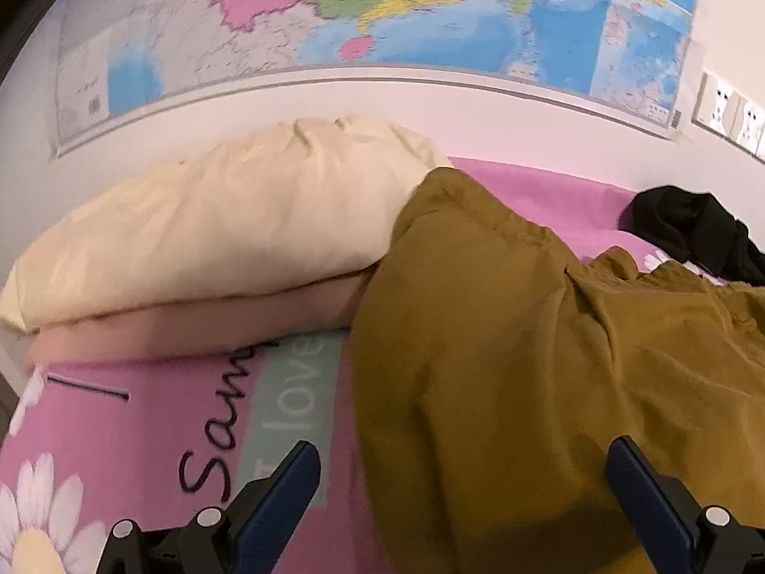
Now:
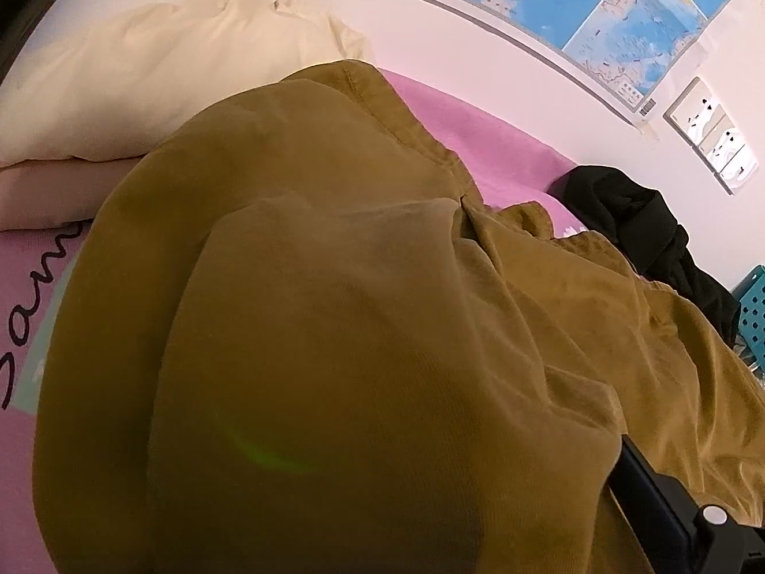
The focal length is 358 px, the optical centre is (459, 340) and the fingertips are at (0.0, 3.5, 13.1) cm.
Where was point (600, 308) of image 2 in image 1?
[692, 326]
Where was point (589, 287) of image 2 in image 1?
[679, 312]
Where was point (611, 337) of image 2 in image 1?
[708, 347]
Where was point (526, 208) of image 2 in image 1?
[611, 254]
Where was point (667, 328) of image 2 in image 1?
[747, 325]
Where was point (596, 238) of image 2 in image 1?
[672, 267]
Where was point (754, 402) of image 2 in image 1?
out of view
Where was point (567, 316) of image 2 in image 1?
[670, 343]
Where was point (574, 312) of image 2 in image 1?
[674, 338]
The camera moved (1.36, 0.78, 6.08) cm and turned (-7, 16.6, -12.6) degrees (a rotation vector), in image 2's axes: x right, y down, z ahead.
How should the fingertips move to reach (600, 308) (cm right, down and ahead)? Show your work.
In image 1: (692, 326)
Lens distortion: too large to triangulate
Estimated depth ≈ 17.6 cm
Right of the camera ≈ 7.4 cm
Down from the camera ≈ -1.7 cm
From the fingertips = (right, down, depth) − fingertips = (7.4, -1.7, 17.6) − (0.0, 3.5, 13.1) = (7.4, -5.2, 4.5) cm
Would closing now pinch that exact spot? no
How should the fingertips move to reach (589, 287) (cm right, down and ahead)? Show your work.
In image 1: (679, 312)
Lens distortion: too large to triangulate
Estimated depth ≈ 17.9 cm
Right of the camera ≈ 6.9 cm
Down from the camera ≈ -2.8 cm
From the fingertips = (right, down, depth) − fingertips = (6.9, -2.8, 17.9) − (0.0, 3.5, 13.1) = (6.9, -6.3, 4.8) cm
Would closing now pinch that exact spot? no
